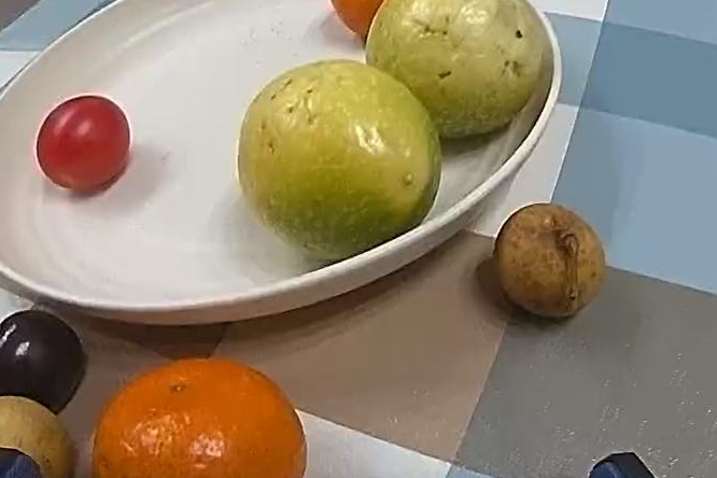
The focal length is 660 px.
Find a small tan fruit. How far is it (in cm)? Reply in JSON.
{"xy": [548, 251], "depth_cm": 12.2}
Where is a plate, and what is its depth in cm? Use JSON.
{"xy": [159, 247], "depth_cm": 16.9}
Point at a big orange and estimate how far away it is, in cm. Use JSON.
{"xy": [201, 446], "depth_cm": 9.9}
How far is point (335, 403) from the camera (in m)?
0.133
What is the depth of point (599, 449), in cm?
11.4
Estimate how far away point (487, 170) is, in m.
0.160
